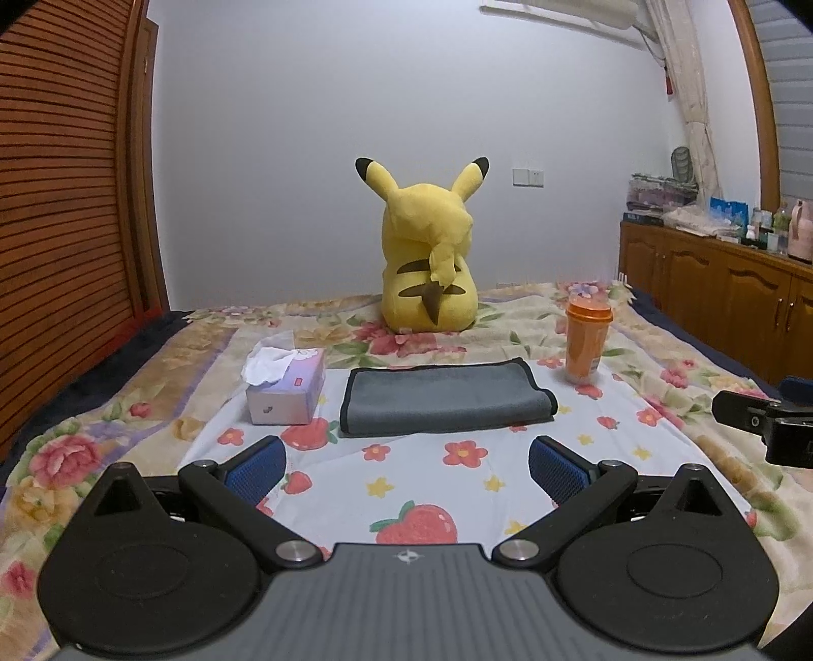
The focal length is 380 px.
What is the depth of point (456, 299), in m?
0.877
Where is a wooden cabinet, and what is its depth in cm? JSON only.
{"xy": [722, 300], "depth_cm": 116.1}
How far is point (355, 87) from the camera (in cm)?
150.1
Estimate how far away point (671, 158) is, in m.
1.673
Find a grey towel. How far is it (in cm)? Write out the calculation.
Location: (447, 399)
Opposite edges: (341, 404), (550, 391)
Apparent span = sqrt((550 - 341)**2 + (404 - 391)**2) = 209 px
Actual span ~ 30.5 cm
Depth = focal length * actual span / apparent span = 380 * 30.5 / 209 = 55.5 cm
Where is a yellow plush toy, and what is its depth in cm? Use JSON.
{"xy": [430, 254], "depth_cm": 83.1}
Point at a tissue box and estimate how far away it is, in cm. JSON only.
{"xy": [287, 387], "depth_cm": 50.3}
